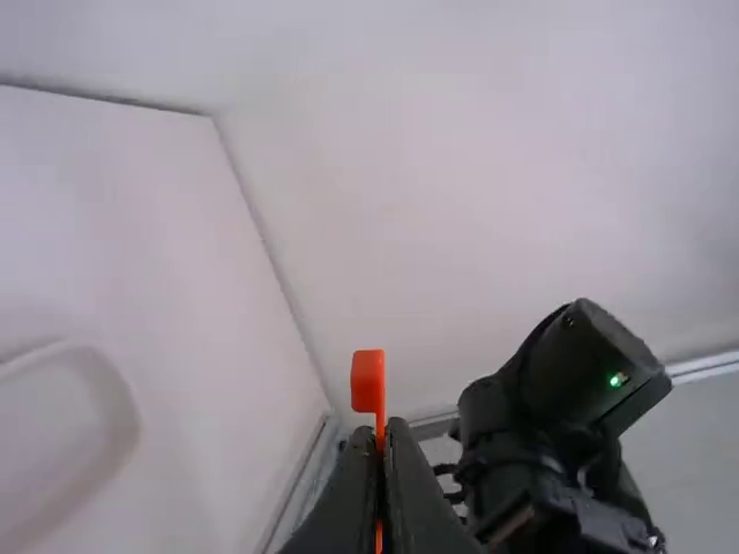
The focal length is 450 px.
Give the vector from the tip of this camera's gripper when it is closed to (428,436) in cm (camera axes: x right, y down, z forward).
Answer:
(10.5, 29.8, 86.7)

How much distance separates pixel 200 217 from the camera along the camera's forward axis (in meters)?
0.77

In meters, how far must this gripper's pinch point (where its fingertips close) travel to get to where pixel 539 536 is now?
0.15

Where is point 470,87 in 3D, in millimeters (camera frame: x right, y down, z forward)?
(168, -358, 827)

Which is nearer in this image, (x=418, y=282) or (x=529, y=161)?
(x=529, y=161)

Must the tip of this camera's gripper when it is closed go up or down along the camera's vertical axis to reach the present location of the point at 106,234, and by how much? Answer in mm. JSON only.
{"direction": "up", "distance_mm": 93}

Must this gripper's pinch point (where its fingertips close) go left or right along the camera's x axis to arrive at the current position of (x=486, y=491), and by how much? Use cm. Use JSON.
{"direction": "right", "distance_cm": 5.5}

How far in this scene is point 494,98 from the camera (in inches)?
32.50

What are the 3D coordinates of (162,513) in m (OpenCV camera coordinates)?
(-0.251, 0.268, 0.516)

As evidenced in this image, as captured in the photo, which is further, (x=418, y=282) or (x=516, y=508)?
(x=418, y=282)

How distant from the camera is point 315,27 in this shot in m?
0.70

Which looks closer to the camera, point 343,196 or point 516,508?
point 516,508

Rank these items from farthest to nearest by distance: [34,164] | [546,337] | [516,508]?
[34,164] → [546,337] → [516,508]

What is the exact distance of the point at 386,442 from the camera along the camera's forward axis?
0.09m

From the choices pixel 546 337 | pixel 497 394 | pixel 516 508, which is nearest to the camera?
pixel 516 508

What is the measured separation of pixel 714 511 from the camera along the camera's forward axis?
0.73 m

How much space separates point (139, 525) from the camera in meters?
0.48

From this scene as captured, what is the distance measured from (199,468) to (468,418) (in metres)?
0.46

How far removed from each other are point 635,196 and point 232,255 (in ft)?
2.48

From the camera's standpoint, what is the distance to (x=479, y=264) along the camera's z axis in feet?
2.98

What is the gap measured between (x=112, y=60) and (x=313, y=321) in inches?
23.77

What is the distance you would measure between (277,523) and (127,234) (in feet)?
1.58

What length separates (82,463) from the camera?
442 millimetres

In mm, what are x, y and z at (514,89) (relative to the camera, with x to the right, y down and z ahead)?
(246, -350, 816)

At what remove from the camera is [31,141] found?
501 mm

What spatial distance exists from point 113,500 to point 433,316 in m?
0.64

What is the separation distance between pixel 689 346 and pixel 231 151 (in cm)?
100.7
